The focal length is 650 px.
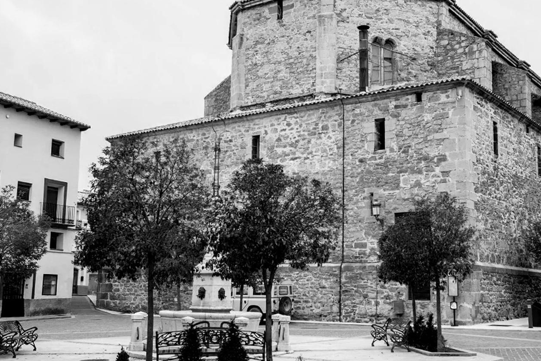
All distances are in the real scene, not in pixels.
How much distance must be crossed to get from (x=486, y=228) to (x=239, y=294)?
31.2 ft

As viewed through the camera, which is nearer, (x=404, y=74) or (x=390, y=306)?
(x=390, y=306)

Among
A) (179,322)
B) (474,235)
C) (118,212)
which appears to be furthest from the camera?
(474,235)

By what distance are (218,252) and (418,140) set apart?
13.9 m

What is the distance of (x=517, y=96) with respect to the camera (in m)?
30.5

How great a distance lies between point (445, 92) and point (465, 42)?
20.7ft

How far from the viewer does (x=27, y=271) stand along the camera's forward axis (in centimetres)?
1648

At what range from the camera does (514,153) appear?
27.1 meters

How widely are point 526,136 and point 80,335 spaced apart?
66.0 ft

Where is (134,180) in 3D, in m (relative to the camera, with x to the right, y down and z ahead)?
(-2.38, 0.00, 11.59)

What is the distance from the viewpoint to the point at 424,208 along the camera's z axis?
16330mm

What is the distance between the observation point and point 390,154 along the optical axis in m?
24.8

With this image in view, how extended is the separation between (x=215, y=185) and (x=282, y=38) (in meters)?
15.3

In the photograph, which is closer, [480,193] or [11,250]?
[11,250]

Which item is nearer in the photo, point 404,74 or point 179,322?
point 179,322

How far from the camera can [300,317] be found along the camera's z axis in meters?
25.6

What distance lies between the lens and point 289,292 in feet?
84.3

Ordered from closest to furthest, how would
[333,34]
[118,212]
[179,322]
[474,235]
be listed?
[118,212]
[179,322]
[474,235]
[333,34]

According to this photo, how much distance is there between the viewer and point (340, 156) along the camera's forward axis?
26203 mm

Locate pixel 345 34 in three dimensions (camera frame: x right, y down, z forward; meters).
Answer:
(3.43, -6.60, 29.55)

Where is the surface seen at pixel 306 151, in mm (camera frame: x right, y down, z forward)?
(1494, -1201, 27174)

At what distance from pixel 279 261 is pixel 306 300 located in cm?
1384

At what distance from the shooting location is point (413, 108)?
24595 mm
